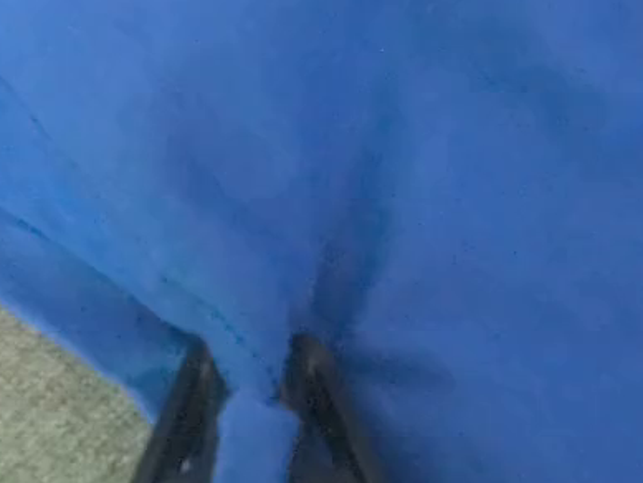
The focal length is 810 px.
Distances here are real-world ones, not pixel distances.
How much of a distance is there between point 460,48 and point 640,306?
0.040 meters

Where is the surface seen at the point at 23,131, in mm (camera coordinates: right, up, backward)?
(-38, 14, -103)

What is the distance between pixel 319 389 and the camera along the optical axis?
90 millimetres

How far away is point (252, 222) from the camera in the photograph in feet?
0.334

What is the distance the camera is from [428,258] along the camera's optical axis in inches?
4.11

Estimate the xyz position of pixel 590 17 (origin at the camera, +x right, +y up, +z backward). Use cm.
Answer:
(3.5, 2.9, -10.6)

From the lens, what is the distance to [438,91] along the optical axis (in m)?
0.106

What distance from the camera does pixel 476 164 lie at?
0.345 ft

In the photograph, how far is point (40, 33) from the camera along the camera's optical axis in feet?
0.336

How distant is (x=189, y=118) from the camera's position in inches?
3.96

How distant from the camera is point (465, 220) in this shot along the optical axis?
0.344 feet

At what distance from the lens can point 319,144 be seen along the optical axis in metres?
0.104

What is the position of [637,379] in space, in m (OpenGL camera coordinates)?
(0.040, -0.018, -0.105)
